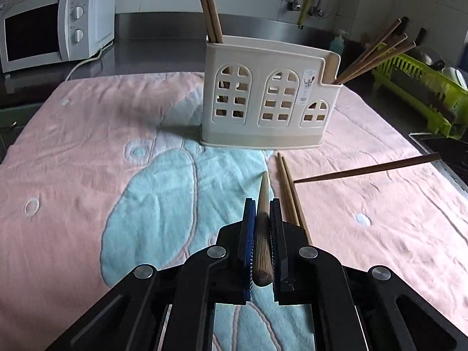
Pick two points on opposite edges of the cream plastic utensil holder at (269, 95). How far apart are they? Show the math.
True size ≈ 15.7 cm
Opposite edges: (268, 148), (275, 41)
Apparent size = √((275 − 268)² + (148 − 41)²) = 107 px
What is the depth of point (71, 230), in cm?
17.0
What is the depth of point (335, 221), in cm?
26.1
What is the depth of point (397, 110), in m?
0.70
